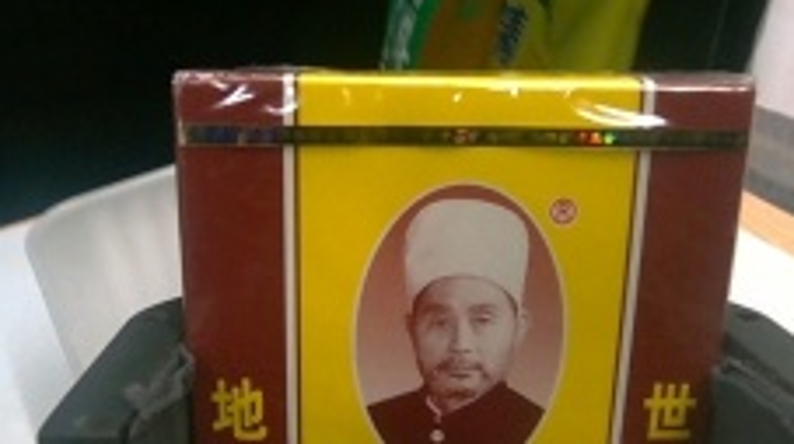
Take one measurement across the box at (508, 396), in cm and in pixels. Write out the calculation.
True size: about 5.6 cm
Edge pixels: (197, 396), (708, 396)
Size in pixels = 708 - 197 = 511 px
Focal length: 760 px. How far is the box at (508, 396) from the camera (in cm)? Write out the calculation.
Depth = focal length * true size / size in pixels = 760 * 5.6 / 511 = 8.3 cm
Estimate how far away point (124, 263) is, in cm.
32.2
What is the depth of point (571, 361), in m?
0.08
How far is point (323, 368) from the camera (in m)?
0.08
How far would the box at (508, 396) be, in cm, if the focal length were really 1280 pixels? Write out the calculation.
Depth = focal length * true size / size in pixels = 1280 * 5.6 / 511 = 14.0 cm
